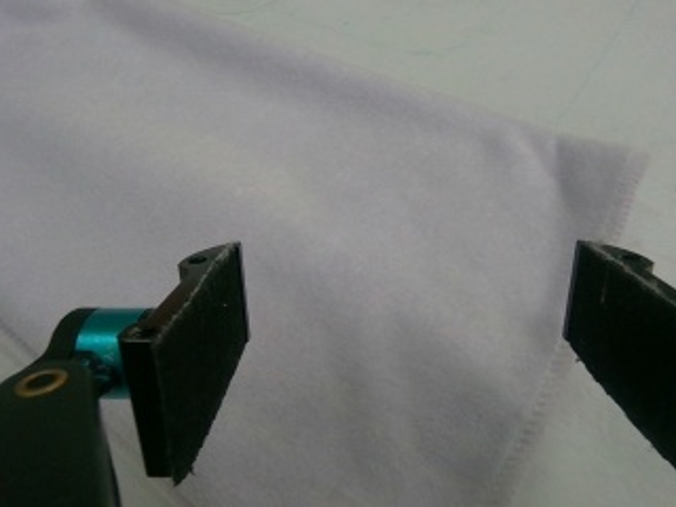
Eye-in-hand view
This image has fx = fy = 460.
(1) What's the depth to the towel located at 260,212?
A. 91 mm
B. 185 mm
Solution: B.
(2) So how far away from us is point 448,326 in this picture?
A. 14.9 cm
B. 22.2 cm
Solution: A.
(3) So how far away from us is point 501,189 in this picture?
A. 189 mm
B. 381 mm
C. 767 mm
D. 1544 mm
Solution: A.
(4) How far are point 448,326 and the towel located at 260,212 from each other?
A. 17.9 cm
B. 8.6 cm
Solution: B.
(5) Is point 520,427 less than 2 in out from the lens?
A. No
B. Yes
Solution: A.
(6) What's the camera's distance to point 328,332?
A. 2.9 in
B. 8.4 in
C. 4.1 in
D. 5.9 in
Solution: D.
